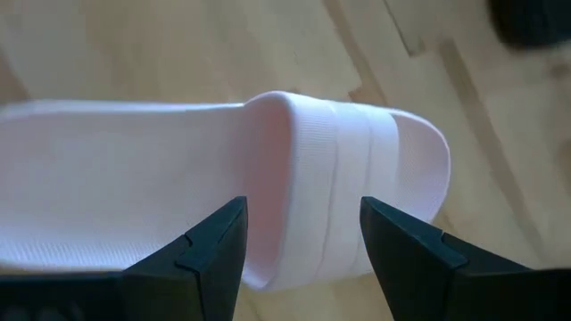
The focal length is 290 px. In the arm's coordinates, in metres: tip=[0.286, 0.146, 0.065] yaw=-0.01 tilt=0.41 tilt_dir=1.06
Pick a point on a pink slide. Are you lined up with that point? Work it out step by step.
Pink slide: pixel (119, 169)
Spot straight below the gripper: (300, 203)
Error right in the picture: about -0.084 m
Error up in the picture: about 0.013 m
Picture right, in the arm's axes = (cos(yaw), sin(yaw)) = (cos(-0.01), sin(-0.01)) = (1.000, -0.010)
Picture up, in the arm's axes = (-sin(yaw), cos(yaw)) = (0.010, 1.000)
Move = error right * picture right + error up * picture up = -0.084 * (1.000, -0.010) + 0.013 * (0.010, 1.000) = (-0.084, 0.014) m
Goal = tip + move = (0.286, 0.146) + (-0.084, 0.014) = (0.202, 0.160) m
Distance to move = sqrt((-0.084)^2 + 0.014^2) = 0.085 m
Lined up (within 0.02 m)? 0.085 >= 0.02, so no
